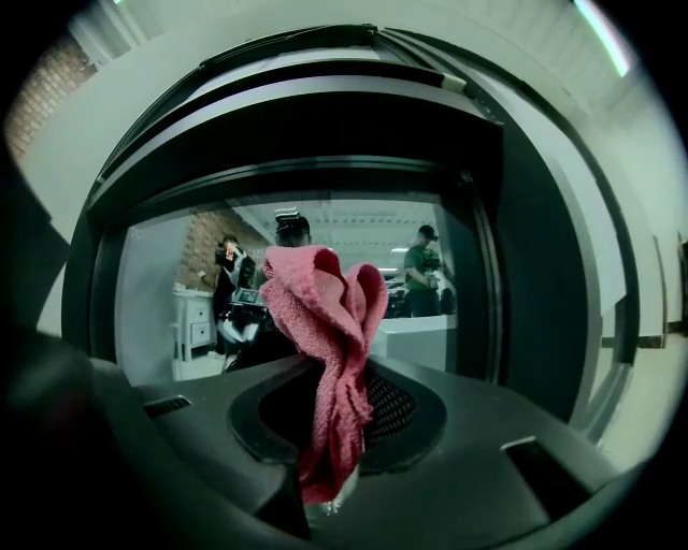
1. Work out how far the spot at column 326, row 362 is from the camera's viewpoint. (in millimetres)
Around 80 mm.
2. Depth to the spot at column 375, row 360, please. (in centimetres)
Around 8.4 cm.
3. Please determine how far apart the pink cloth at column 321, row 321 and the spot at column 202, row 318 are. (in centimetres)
Around 214.6 cm.
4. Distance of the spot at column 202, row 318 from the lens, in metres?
Around 1.467 m.
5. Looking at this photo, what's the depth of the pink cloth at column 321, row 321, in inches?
Around 3.4 in.
